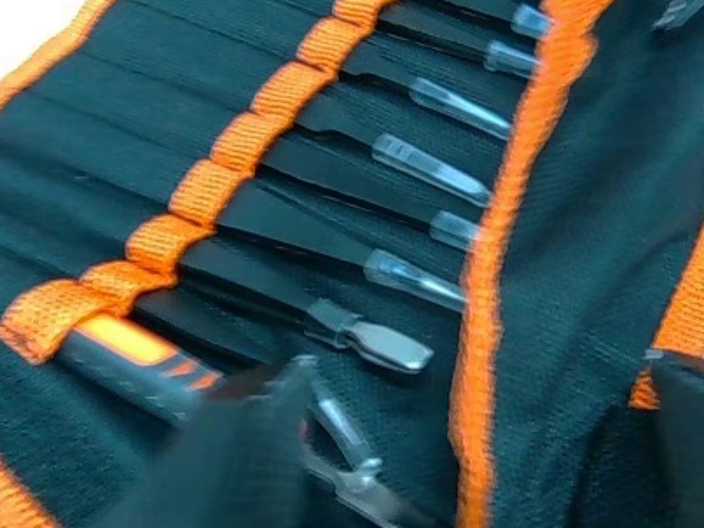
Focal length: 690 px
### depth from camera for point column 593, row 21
123mm

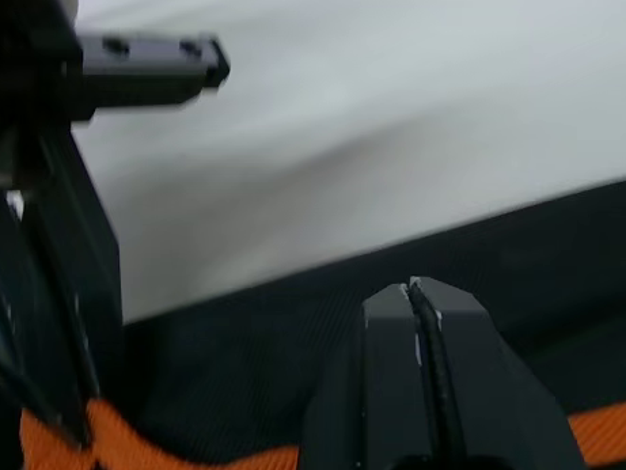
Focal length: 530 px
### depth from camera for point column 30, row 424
117mm

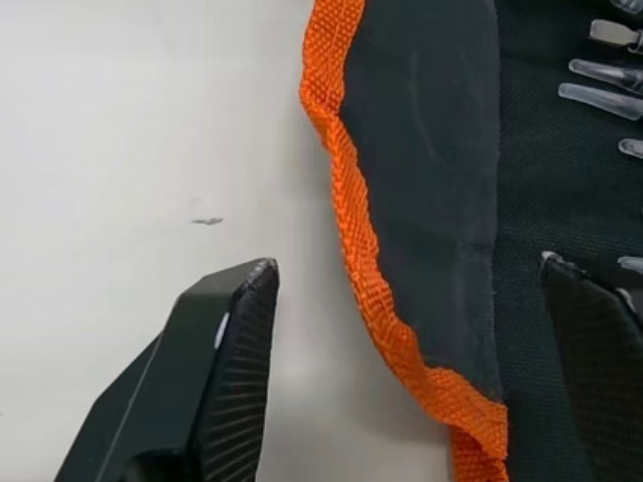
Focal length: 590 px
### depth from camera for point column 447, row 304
118mm

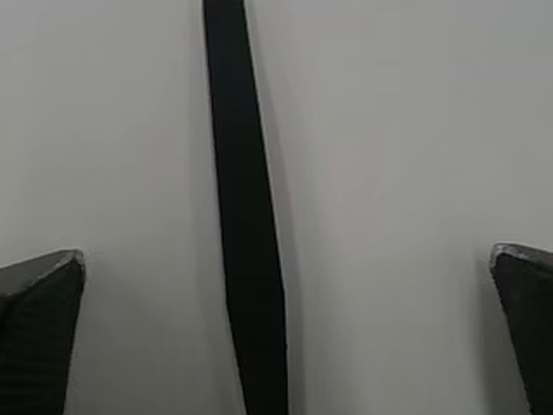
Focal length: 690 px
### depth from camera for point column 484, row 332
106mm

